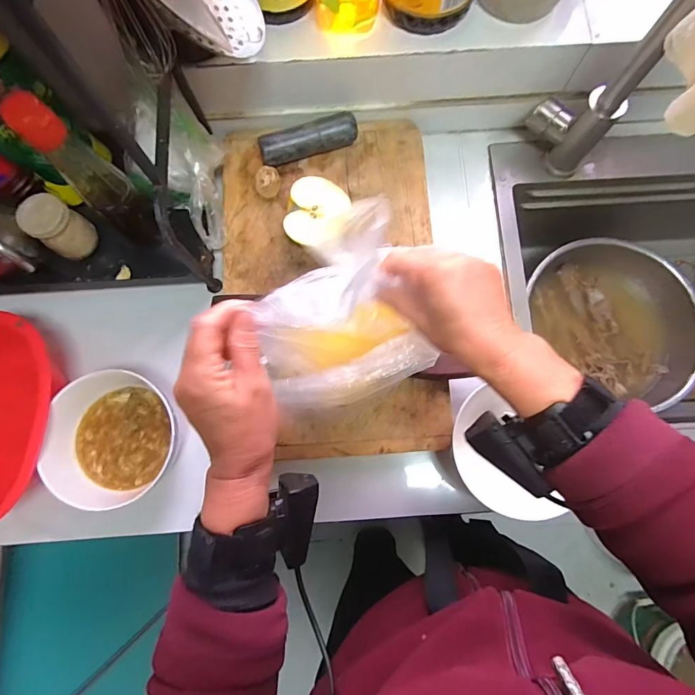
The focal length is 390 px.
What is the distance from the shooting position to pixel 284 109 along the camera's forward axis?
55.3 centimetres

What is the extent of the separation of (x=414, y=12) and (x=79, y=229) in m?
0.483

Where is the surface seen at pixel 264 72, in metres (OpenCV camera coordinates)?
(-0.107, -0.352, 0.513)

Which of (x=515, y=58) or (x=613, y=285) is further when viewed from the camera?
(x=613, y=285)

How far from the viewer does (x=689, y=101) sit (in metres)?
0.344

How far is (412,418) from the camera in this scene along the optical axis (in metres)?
0.481

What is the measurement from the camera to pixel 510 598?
11.00 inches

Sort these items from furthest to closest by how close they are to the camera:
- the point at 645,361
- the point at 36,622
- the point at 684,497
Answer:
the point at 645,361, the point at 36,622, the point at 684,497

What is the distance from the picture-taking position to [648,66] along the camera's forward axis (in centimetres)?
41.2

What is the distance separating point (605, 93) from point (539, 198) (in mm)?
165

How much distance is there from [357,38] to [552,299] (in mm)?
503

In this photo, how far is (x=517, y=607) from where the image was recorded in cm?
27.4

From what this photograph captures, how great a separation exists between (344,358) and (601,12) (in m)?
0.559

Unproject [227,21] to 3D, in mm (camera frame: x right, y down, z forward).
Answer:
(-119, -323, 398)

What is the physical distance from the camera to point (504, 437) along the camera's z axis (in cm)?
30.1

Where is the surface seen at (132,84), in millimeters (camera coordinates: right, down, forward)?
(-254, -310, 474)

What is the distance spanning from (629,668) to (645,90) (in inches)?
26.71

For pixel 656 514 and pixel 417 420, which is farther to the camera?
pixel 417 420

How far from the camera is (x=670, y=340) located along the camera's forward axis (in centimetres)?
67.6

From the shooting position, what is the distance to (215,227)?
0.516 m

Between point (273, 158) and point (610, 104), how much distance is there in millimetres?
416

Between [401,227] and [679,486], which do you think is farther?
[401,227]

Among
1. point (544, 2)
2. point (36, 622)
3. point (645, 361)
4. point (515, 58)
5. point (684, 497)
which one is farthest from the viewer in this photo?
point (645, 361)
